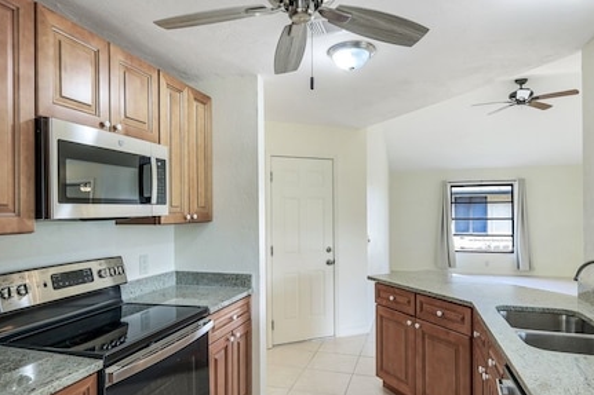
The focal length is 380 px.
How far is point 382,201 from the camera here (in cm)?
547

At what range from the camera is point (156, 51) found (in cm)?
230

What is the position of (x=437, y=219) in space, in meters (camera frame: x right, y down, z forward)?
(2.86, 0.47, 7.86)

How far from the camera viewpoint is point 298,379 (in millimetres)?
3136

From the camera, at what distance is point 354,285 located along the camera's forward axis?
4.36 meters

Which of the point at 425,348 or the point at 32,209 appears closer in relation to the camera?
the point at 32,209

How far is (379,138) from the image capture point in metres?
5.03

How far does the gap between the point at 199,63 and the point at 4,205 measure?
153 centimetres

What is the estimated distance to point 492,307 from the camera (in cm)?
207

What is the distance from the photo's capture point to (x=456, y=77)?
2.74 m

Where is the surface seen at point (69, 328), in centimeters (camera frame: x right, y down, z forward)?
(-106, 61, 170)

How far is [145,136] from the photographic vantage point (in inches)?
81.0

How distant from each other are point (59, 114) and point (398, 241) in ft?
23.9

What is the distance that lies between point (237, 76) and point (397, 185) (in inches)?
236

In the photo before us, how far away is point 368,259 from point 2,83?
397cm

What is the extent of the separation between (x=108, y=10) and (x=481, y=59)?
2.13 meters

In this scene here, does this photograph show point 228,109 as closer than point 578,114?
Yes

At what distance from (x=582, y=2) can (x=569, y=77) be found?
3.42m

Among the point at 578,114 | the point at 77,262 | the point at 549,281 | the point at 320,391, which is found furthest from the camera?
the point at 549,281

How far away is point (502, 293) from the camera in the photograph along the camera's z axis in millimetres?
2375

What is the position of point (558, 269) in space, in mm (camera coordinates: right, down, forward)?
(4983, 1389, 7353)

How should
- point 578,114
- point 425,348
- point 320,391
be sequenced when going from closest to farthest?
point 425,348 → point 320,391 → point 578,114

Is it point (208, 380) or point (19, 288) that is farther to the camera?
point (208, 380)
